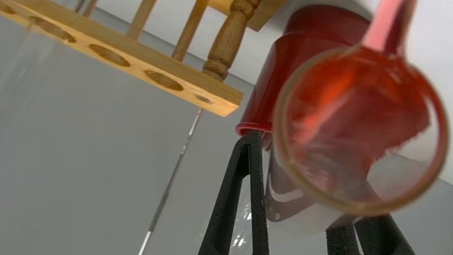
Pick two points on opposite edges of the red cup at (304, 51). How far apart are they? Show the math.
Actual span ≈ 9.9 cm
Opposite edges: (236, 130), (343, 8)
Span in the image = √((343 − 236)² + (130 − 8)²) = 162 px
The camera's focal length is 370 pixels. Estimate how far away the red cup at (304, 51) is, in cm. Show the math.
Distance = focal length × actual span ÷ span in the image = 370 × 9.9 ÷ 162 = 22.6 cm
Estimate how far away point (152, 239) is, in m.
0.397
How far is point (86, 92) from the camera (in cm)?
37.3
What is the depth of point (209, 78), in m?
0.192
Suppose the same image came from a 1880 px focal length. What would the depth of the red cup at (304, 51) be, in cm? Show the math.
Distance = focal length × actual span ÷ span in the image = 1880 × 9.9 ÷ 162 = 114.9 cm
